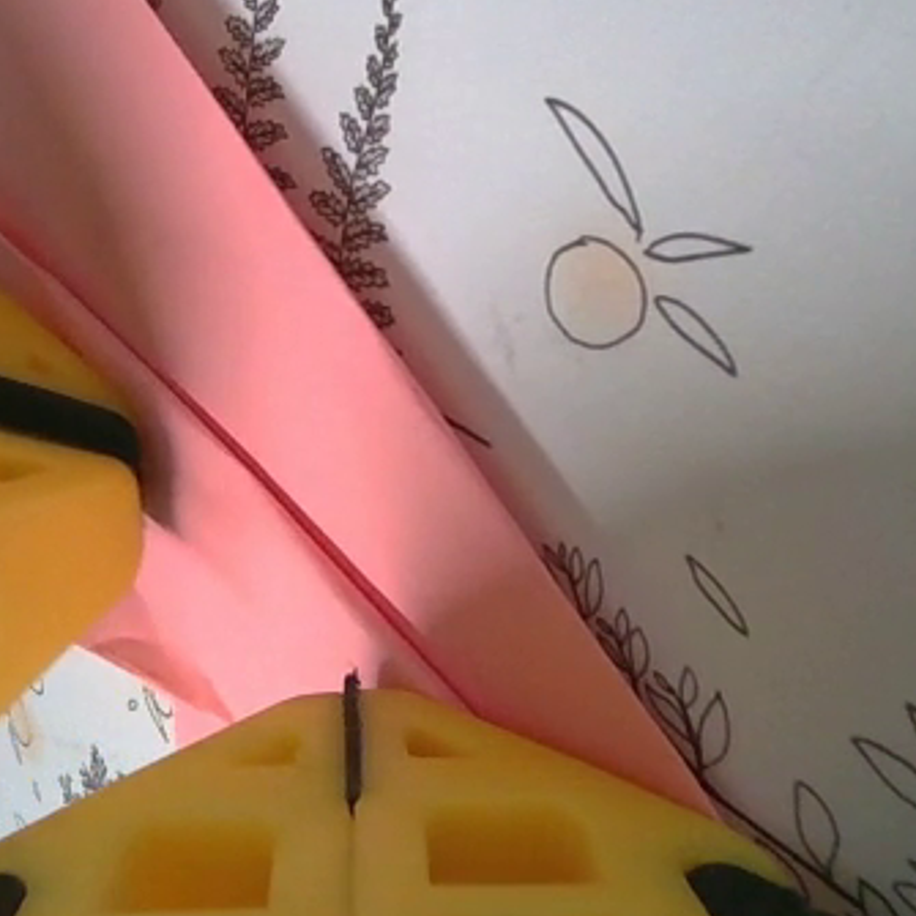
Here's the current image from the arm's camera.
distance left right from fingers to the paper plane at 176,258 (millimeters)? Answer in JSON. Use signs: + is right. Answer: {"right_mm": -18}
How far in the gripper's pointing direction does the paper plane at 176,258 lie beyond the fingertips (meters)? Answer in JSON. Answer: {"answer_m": 0.034}
